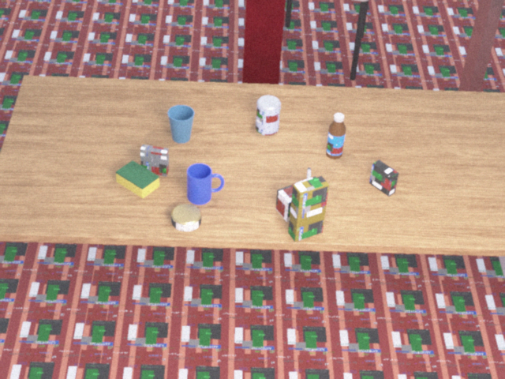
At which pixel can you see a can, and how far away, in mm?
(267, 115), 2887 mm

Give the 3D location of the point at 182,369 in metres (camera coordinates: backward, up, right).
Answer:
(-3.164, -0.610, -0.237)

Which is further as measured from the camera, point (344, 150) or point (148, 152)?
point (344, 150)

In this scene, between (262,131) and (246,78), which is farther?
(246,78)

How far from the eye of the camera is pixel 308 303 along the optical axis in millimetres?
3409

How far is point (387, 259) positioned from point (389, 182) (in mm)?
922

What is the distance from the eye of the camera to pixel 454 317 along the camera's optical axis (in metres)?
3.395

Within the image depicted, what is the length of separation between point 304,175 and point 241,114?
347 mm

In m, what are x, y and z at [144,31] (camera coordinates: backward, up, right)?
(-4.698, 0.794, -0.544)

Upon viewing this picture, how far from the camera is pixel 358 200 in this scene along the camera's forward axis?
8.987 ft

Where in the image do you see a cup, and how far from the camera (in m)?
(181,122), 2.828 m

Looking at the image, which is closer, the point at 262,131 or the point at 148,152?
the point at 148,152

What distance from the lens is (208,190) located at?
2.675 m

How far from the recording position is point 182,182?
276.2cm

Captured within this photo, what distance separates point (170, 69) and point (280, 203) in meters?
1.967

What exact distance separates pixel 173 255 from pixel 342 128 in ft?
3.415

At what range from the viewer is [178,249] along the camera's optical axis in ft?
11.754

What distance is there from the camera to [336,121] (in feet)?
9.174

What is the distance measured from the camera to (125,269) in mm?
3490
